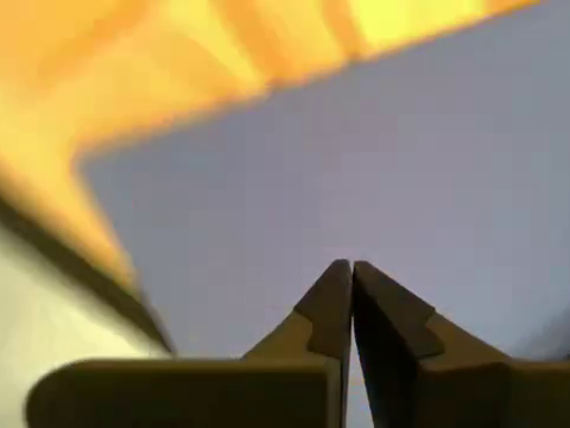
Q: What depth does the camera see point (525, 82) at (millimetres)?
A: The depth is 165 millimetres.
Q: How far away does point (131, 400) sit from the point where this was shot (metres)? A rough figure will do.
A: Somewhere near 0.04 metres.
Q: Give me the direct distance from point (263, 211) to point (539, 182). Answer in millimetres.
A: Estimated: 141 millimetres.
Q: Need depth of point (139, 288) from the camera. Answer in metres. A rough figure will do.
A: 0.18 metres.
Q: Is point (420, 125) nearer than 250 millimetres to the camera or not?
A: Yes
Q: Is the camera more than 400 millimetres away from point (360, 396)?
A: No
